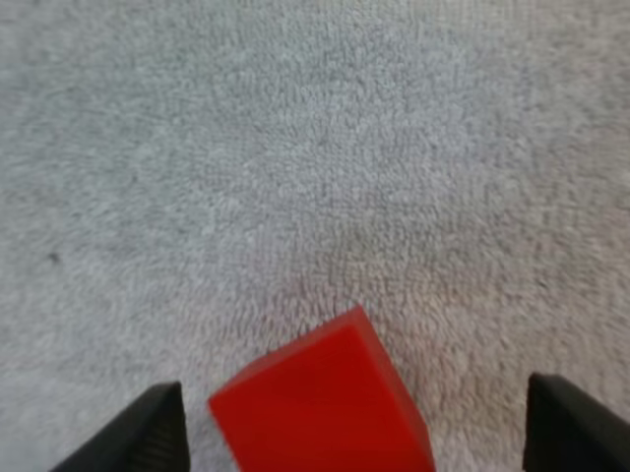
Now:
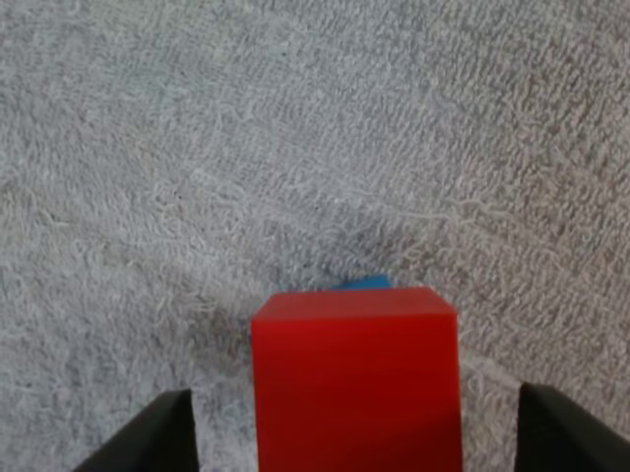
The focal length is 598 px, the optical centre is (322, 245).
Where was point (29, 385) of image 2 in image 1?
out of view
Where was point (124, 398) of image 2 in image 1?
out of view
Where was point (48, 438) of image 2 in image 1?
out of view
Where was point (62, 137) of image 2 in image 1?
out of view
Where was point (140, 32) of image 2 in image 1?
out of view
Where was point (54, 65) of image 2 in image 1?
out of view
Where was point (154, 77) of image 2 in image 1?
out of view
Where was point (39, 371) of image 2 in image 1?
out of view
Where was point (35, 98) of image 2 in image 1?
out of view
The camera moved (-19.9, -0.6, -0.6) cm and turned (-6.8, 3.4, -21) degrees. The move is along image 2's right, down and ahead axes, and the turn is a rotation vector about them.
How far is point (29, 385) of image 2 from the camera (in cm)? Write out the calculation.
Match in image 1: out of view, so can't triangulate
Depth by eye ≈ 28.6 cm
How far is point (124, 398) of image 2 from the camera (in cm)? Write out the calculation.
Match in image 1: out of view, so can't triangulate
Depth by eye ≈ 28.3 cm
